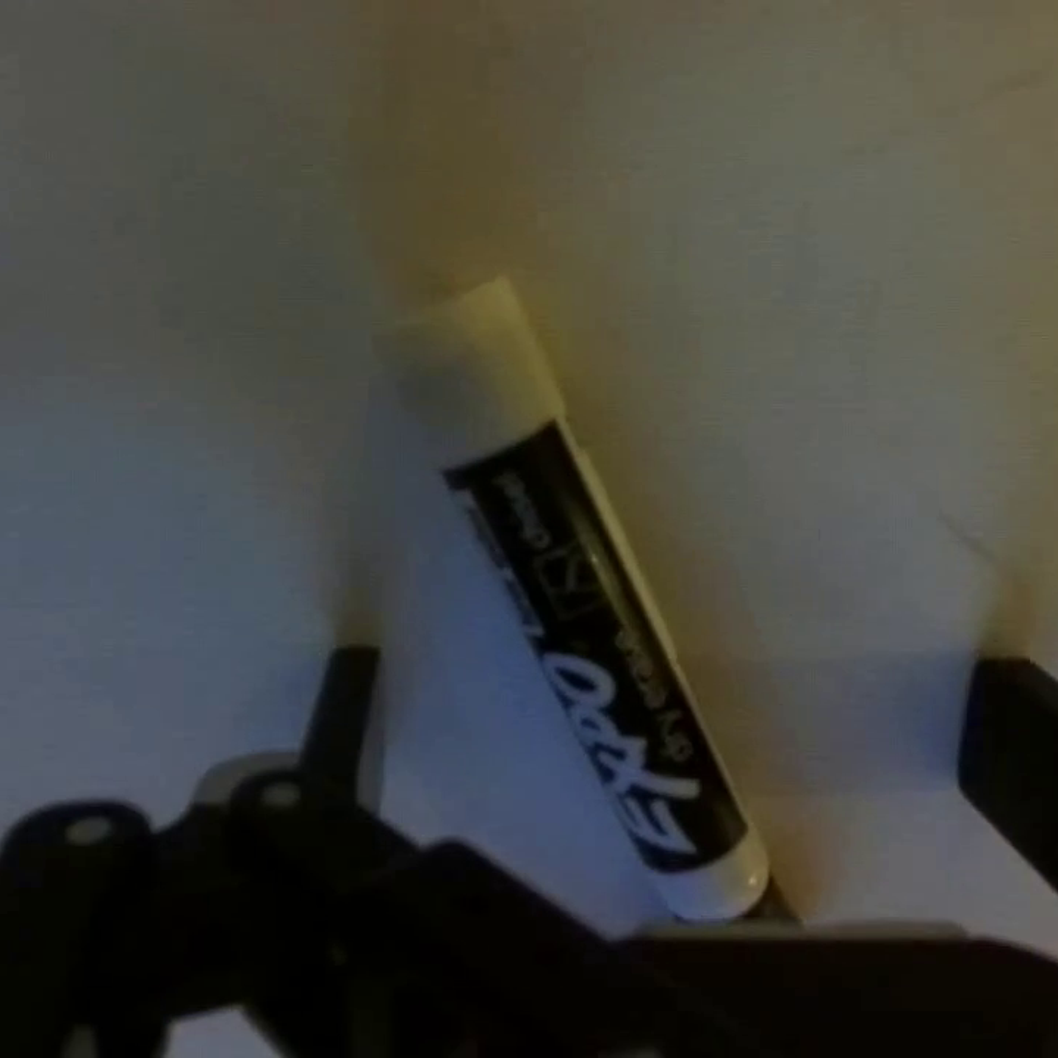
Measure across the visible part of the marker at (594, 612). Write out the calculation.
Physical size ~ 1.6 cm
Edges: (531, 642), (646, 588)
Size in the image = sqrt((646 - 531)**2 + (642 - 588)**2) = 127 px
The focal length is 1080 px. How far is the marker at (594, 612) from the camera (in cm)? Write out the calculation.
Depth = focal length * physical size / size in the image = 1080 * 1.6 / 127 = 13.6 cm
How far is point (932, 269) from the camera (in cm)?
14.0
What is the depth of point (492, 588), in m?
0.15
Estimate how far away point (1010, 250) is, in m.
0.14
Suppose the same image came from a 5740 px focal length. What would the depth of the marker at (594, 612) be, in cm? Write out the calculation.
Depth = focal length * physical size / size in the image = 5740 * 1.6 / 127 = 72.3 cm
